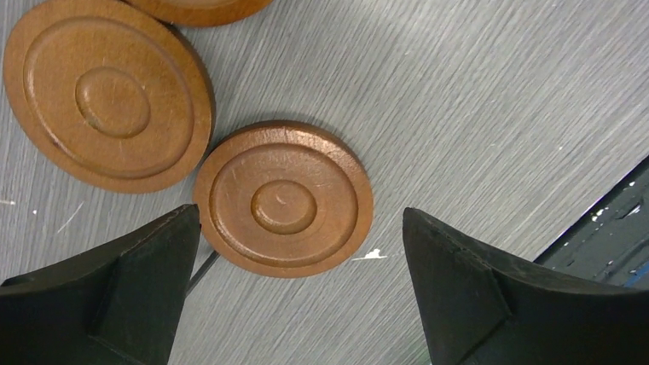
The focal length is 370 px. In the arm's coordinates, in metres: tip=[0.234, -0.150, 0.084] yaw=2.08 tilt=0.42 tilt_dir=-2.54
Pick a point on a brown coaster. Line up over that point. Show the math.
Brown coaster: at (108, 89)
Where the gripper would land: (306, 151)
Error right in the image ≈ -0.107 m
Error up in the image ≈ 0.034 m
Image right, in the arm's axes = (cos(yaw), sin(yaw)) = (cos(2.08), sin(2.08)) = (-0.487, 0.873)
Image up, in the arm's axes = (-sin(yaw), cos(yaw)) = (-0.873, -0.487)
Move = error right × image right + error up × image up = -0.107 × (-0.487, 0.873) + 0.034 × (-0.873, -0.487) = (0.022, -0.110) m
New position = tip + move = (0.234, -0.150) + (0.022, -0.110) = (0.256, -0.260) m
Length of the move = √(0.022² + (-0.110)²) = 0.112 m
Lined up before moving (within 0.02 m)? 0.112 ≥ 0.02, so no
